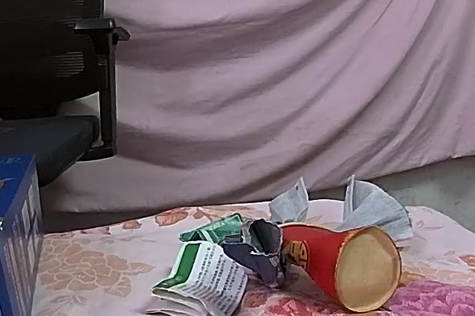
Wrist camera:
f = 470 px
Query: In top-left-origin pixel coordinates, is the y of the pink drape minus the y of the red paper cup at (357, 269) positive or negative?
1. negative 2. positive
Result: 1
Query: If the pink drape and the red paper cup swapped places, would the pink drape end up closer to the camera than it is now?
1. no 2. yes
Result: 2
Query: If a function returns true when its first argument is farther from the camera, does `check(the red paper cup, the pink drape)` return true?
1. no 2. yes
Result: 1
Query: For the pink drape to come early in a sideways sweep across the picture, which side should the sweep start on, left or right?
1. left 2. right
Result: 2
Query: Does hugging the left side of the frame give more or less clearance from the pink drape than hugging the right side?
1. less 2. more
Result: 2
